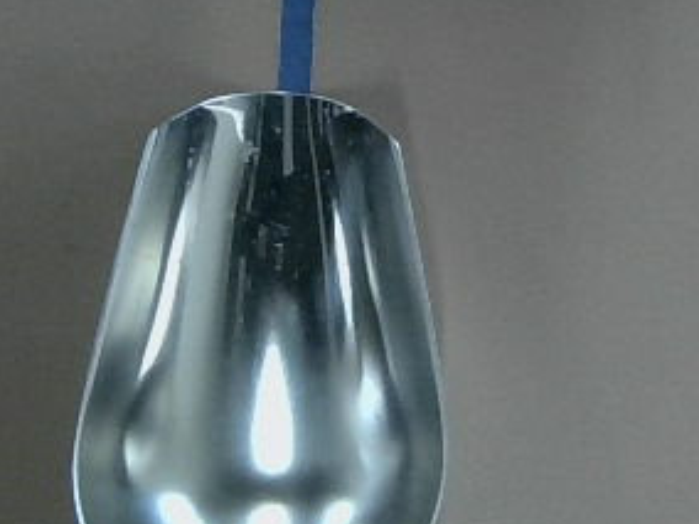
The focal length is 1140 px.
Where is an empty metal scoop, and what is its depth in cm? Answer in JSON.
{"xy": [259, 377], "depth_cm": 30.8}
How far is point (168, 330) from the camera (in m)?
0.311
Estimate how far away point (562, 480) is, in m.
0.340
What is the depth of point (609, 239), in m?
0.341
